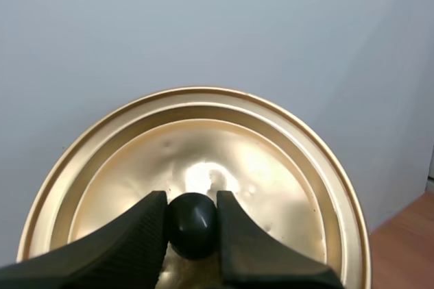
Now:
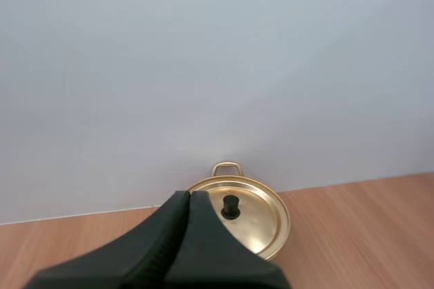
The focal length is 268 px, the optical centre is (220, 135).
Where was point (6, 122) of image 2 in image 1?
out of view
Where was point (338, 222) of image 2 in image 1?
out of view
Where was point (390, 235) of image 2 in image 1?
out of view
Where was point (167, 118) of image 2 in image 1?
out of view
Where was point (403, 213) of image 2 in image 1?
[391, 283]
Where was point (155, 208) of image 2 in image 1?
out of view
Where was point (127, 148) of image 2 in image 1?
out of view
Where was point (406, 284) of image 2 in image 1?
out of view
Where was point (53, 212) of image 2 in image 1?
out of view
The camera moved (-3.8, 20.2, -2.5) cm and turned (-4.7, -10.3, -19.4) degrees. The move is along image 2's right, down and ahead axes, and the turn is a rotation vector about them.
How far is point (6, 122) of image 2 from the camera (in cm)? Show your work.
Match in image 1: out of view, so can't triangulate
Estimated depth ≈ 36.8 cm
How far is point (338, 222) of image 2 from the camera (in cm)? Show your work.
Match in image 1: out of view, so can't triangulate
Estimated depth ≈ 47.0 cm
